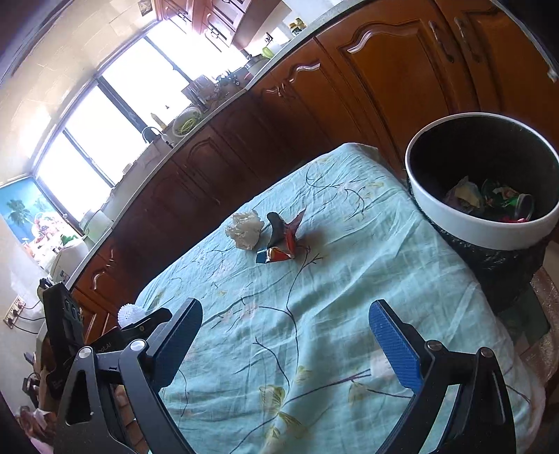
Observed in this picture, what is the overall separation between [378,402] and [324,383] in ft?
0.149

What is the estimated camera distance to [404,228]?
18.2 centimetres

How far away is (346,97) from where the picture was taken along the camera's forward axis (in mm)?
672

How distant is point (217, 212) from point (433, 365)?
1.591m

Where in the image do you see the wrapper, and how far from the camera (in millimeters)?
[281,241], 253 millimeters

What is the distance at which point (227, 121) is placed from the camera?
1289mm

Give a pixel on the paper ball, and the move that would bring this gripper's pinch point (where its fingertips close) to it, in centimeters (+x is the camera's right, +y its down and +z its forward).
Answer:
(245,229), offset (-5.9, -5.2, 19.1)

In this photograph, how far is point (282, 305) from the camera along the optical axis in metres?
0.224

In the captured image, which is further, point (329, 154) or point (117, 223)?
point (117, 223)

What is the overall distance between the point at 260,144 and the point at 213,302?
1371 millimetres

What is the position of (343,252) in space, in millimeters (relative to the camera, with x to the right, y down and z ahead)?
(61, 13, 218)

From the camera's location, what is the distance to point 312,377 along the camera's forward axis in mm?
142

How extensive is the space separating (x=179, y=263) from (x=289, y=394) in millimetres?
484

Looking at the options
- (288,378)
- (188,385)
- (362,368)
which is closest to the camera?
(362,368)

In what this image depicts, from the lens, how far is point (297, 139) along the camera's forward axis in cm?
136.8

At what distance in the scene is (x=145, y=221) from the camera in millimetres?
1335

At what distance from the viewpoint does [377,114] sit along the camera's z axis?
24.66 inches

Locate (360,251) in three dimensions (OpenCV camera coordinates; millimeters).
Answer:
(75, 12, 204)

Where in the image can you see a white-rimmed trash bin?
[482,182]
